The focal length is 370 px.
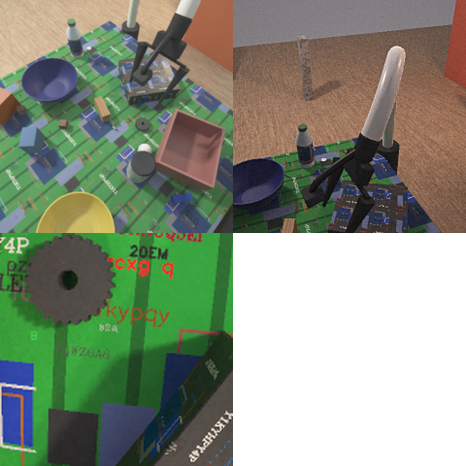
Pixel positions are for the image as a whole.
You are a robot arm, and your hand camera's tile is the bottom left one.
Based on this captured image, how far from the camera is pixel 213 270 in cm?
20.9

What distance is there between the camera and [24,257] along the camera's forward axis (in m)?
0.22

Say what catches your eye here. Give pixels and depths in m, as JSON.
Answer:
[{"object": "gear", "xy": [53, 283], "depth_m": 0.205}]

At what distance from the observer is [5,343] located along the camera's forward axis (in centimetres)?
22.9

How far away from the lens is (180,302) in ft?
0.70

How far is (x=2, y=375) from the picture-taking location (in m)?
0.23
